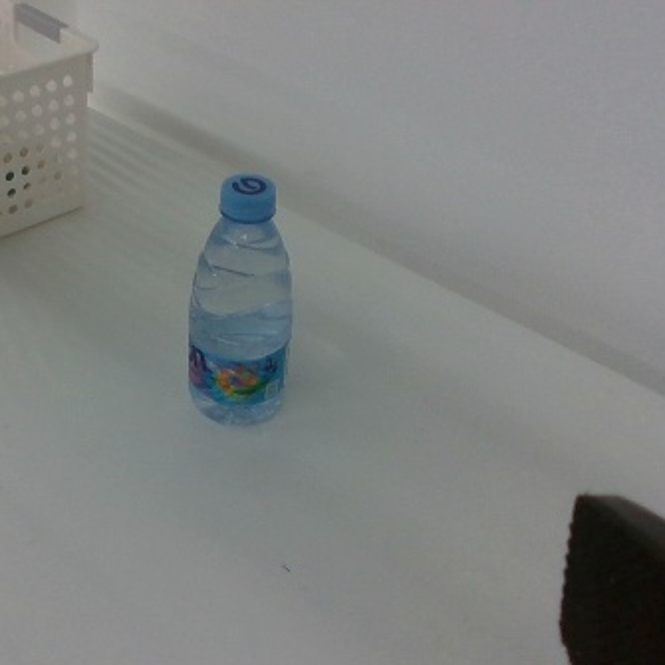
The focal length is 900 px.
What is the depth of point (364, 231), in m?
0.82
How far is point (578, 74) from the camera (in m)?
0.62
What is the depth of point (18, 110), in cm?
69.5
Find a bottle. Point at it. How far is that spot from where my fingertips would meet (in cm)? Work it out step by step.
Where the fingertips would meet: at (264, 604), depth ≈ 11.9 cm
Bottle: at (243, 286), depth ≈ 52.1 cm
Ahead = object depth − fingertip depth = 52.1 − 11.9 = 40.2 cm
Right of the fingertips ≈ 1.2 cm
Down from the fingertips ≈ -7.6 cm
Total distance = √(ahead² + right² + down²) = √(40.2² + 1.2² + (-7.6)²) = 40.9 cm
